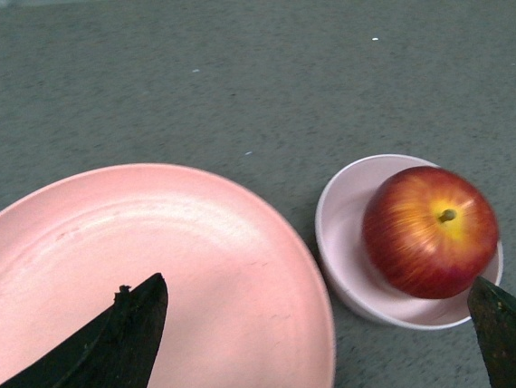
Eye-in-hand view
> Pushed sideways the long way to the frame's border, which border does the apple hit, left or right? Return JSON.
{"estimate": "left"}
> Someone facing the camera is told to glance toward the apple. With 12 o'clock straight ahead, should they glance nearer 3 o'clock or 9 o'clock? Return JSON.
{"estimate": "9 o'clock"}
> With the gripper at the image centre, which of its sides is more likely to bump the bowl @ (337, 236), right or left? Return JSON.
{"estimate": "right"}
